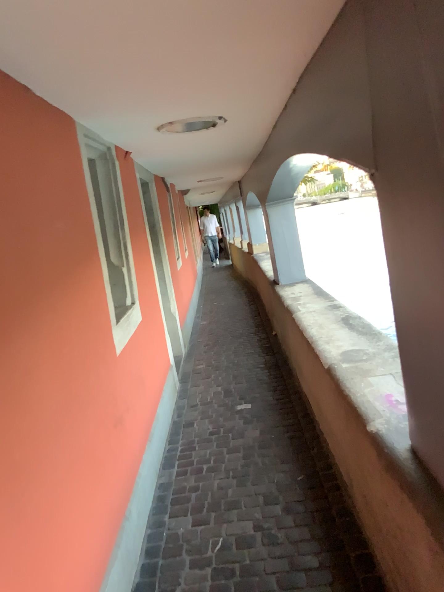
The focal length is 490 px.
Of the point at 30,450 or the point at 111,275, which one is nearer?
the point at 30,450

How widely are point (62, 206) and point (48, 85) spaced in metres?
0.46

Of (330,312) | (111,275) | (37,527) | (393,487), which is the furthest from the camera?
(330,312)

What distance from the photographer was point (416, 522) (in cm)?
132

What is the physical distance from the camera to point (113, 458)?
83.3 inches

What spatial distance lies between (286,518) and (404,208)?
1635mm

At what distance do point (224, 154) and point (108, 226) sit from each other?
1.47m

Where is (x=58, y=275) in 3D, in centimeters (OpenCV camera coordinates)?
(-59, -5, 178)

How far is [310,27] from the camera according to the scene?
1.55 meters

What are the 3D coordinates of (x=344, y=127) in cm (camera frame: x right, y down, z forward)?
(40, -52, 158)

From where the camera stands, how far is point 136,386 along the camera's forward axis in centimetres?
286

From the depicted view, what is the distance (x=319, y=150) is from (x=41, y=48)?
1.08m

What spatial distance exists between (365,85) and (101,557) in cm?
175

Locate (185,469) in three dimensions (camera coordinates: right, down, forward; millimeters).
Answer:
(-209, 1049, 2861)

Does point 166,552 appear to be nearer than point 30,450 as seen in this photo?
No

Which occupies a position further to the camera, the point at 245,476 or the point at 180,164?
the point at 180,164

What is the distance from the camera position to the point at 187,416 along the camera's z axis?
365 centimetres

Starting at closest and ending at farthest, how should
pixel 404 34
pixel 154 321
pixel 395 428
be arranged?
pixel 404 34 → pixel 395 428 → pixel 154 321

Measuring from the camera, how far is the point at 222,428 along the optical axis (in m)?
3.35

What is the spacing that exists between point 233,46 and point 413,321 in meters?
1.05

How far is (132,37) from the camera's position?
1.40 m

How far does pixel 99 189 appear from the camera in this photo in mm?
2736

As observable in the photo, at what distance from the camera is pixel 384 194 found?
1288mm
